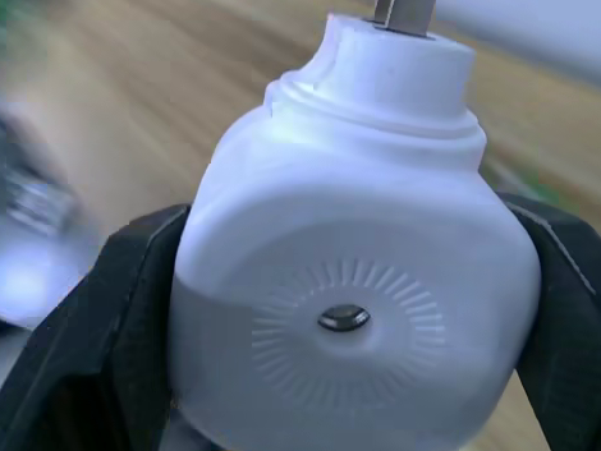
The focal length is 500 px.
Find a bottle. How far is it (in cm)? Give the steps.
Pixel: (353, 303)
Opposite edges: (207, 173), (505, 207)
Size in pixels = sqrt((505 - 207)^2 + (207 - 173)^2) = 300 px
Actual size ≈ 4.6 cm
Distance from the camera = focal length * actual size / size in pixels = 500 * 4.6 / 300 = 7.7 cm
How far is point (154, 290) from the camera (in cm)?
7.4
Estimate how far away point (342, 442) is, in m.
0.082
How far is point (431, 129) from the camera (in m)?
0.071
